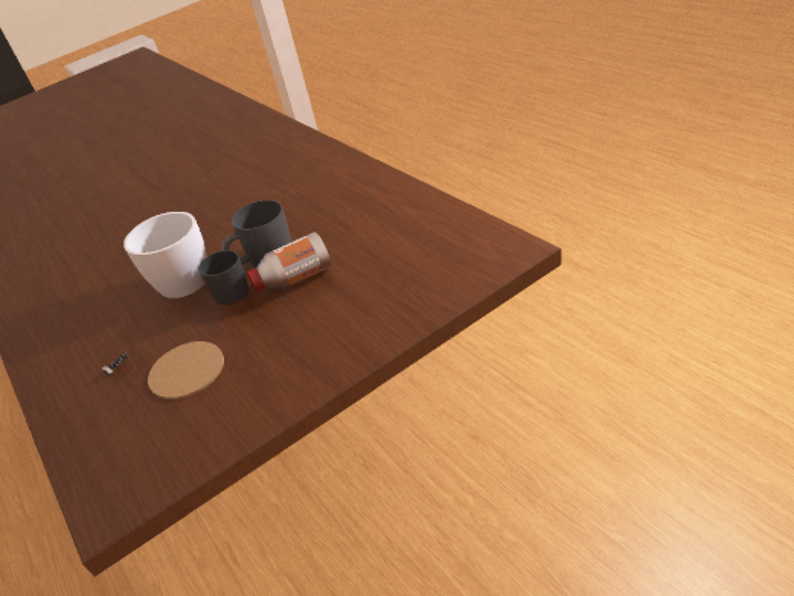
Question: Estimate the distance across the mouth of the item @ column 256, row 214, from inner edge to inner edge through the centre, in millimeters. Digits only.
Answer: 72

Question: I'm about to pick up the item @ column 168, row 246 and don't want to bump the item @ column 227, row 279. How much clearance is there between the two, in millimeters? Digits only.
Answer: 17

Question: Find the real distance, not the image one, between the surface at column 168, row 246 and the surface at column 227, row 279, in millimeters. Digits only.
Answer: 160

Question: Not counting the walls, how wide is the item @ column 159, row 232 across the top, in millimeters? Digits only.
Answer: 95

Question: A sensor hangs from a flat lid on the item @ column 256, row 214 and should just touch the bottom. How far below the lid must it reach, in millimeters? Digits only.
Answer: 68

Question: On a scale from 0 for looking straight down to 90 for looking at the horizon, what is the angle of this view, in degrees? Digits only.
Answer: 52

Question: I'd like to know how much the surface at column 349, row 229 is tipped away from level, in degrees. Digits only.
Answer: 0

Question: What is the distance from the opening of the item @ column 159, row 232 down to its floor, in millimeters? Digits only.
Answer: 86

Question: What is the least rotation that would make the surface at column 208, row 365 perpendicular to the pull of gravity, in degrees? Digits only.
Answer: 0

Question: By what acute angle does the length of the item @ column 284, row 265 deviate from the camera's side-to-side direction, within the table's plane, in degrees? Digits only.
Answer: 28

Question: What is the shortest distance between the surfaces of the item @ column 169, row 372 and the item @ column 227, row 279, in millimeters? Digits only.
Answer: 76

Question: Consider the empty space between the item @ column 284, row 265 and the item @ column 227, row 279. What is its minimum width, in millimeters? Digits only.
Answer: 7

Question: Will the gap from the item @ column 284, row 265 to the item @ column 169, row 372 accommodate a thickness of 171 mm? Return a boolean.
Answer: false

